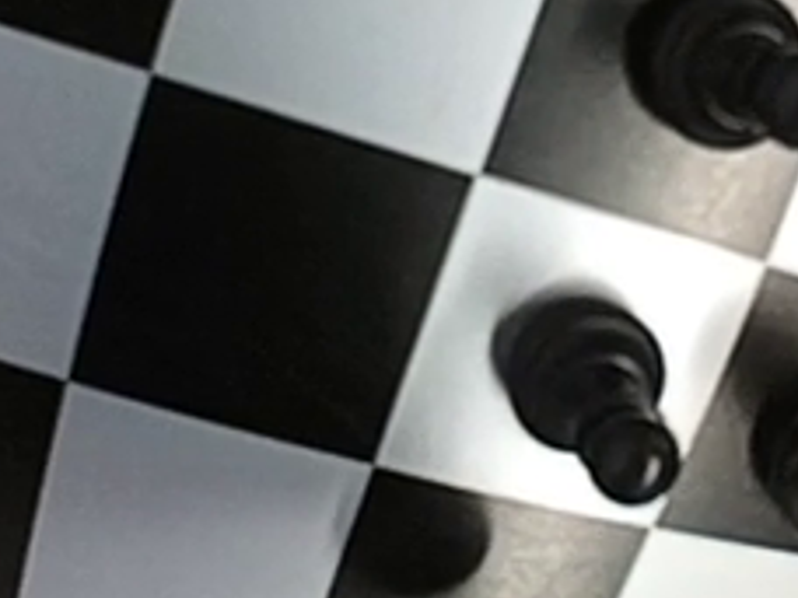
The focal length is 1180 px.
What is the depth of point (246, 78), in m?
0.10
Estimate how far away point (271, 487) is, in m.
0.11
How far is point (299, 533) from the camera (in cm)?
11.6
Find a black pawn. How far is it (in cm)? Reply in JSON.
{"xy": [575, 354], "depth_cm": 10.8}
